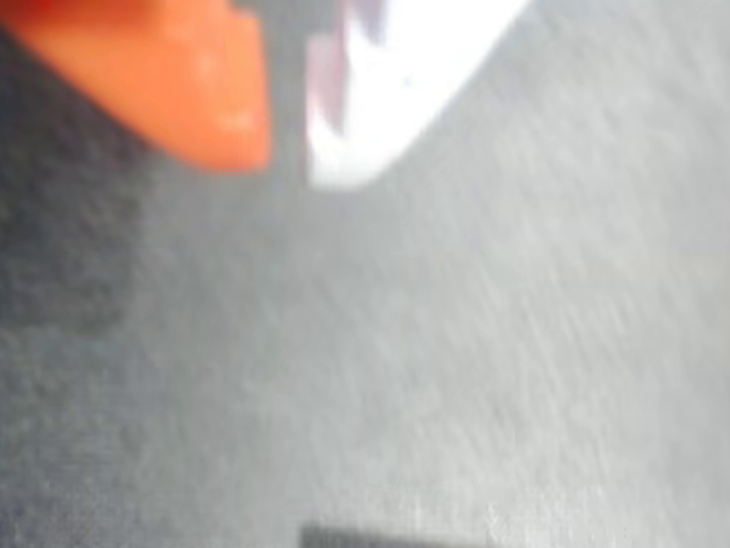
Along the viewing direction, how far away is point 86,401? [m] Roughly 0.117 meters from the viewpoint.
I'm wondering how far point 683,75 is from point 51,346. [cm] My estimate is 7.4 centimeters.
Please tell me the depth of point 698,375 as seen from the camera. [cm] Approximately 13.4 centimeters.
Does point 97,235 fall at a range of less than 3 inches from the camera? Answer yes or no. no
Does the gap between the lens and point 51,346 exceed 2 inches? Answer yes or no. yes
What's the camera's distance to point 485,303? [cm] Maybe 12.7 centimeters.
